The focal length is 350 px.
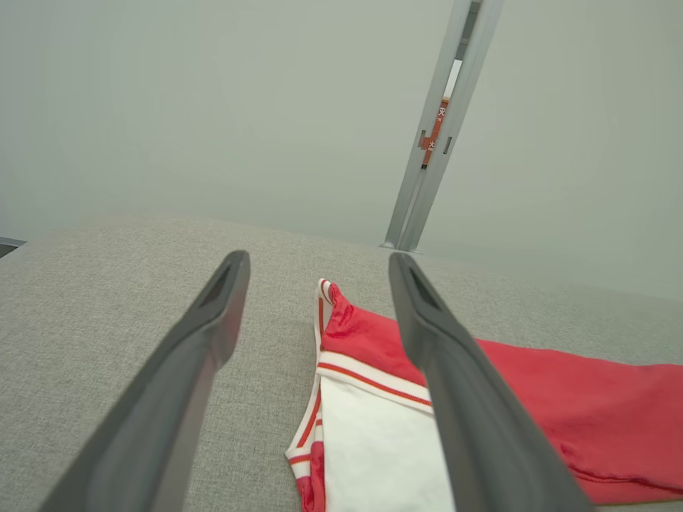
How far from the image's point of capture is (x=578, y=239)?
855 millimetres

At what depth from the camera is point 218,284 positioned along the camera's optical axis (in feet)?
0.288

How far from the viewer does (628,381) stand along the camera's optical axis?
1.051 ft

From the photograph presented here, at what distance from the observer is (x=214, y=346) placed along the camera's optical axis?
76mm

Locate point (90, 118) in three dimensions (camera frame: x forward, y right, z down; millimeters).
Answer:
(668, -528, -291)

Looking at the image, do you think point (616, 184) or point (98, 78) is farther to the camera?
point (616, 184)

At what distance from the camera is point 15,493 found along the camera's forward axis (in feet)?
0.535

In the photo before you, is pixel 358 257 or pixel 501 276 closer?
pixel 358 257

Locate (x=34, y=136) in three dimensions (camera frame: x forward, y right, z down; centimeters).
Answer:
(67.7, -67.2, -26.3)

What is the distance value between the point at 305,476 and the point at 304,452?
1.4 cm

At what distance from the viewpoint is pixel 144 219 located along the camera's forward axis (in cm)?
44.4

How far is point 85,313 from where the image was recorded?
0.897ft

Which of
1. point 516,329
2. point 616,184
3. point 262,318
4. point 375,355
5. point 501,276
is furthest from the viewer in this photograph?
point 616,184

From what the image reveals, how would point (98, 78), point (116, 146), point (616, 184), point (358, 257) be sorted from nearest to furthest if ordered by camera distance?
point (358, 257)
point (98, 78)
point (116, 146)
point (616, 184)

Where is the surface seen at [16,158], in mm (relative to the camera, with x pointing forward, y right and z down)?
(698, -738, -221)

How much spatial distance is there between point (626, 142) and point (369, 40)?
573 millimetres

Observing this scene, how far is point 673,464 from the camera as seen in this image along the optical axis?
26.2cm

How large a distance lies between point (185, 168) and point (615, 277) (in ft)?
3.496

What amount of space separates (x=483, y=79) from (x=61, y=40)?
2.703 ft

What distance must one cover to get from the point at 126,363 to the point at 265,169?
1.868ft

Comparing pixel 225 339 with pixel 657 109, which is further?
pixel 657 109

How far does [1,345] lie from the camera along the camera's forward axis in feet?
0.757

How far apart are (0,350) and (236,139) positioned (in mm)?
579
